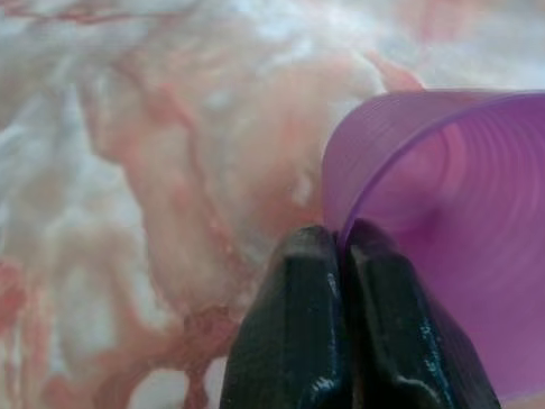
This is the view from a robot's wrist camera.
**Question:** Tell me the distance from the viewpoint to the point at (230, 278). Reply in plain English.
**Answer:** The estimated depth of the point at (230, 278) from the camera is 7.5 in.

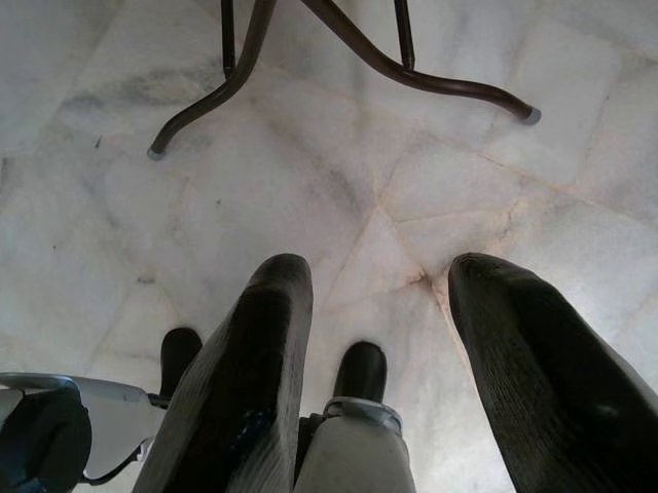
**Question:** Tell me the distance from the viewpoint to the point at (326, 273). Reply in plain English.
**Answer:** The estimated depth of the point at (326, 273) from the camera is 26.3 in.

